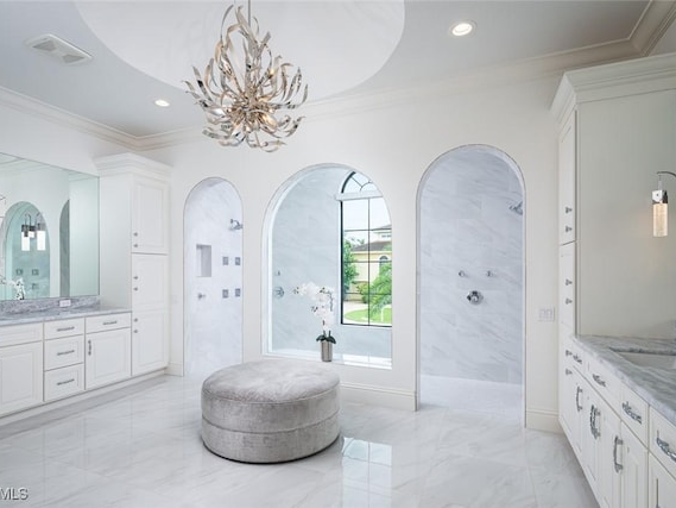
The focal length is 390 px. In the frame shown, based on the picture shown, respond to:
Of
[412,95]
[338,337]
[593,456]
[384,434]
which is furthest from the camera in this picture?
[338,337]

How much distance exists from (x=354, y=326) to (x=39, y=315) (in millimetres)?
3930

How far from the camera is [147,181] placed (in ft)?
14.8

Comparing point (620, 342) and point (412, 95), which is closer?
point (620, 342)

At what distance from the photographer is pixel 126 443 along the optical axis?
9.45ft

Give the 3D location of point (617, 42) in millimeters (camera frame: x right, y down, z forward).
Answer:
(2048, -1554, 2935)

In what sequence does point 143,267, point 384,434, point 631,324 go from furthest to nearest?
point 143,267, point 384,434, point 631,324

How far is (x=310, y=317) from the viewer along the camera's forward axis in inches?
247

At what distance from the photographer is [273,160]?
166 inches

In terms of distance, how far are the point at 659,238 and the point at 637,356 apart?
78 cm

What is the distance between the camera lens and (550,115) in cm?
323

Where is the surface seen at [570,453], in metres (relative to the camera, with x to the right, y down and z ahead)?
(1.62, 1.39, 2.78)

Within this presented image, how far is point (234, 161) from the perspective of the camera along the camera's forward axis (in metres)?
4.44

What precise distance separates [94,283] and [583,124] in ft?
16.2

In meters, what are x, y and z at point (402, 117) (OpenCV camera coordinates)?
(0.60, -1.29, 3.69)

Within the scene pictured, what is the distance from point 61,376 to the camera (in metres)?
3.48

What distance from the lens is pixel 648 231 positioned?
2461 mm

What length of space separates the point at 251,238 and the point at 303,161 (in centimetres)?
102

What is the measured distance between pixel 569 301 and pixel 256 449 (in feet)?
7.82

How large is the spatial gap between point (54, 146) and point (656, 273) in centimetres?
536

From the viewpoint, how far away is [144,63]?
3.20 metres

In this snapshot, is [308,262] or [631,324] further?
[308,262]

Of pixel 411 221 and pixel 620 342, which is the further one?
pixel 411 221
